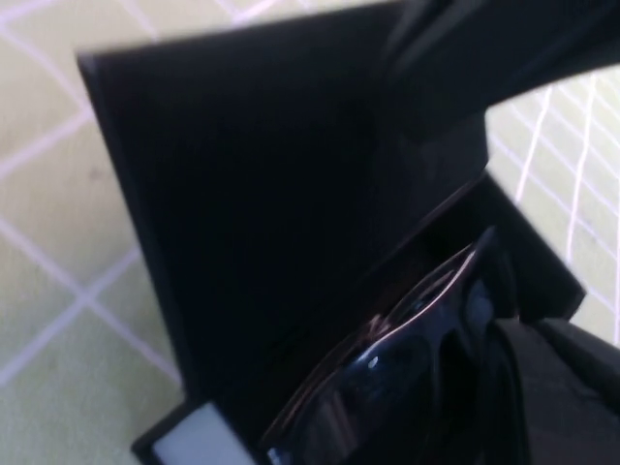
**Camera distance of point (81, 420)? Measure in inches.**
5.6

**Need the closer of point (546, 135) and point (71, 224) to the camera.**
point (71, 224)

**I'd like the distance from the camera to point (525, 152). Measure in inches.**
14.1

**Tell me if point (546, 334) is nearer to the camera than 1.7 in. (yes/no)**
no

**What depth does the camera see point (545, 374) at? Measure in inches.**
3.4

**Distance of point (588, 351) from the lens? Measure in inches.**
3.7

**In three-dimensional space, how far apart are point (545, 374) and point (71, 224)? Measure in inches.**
5.1

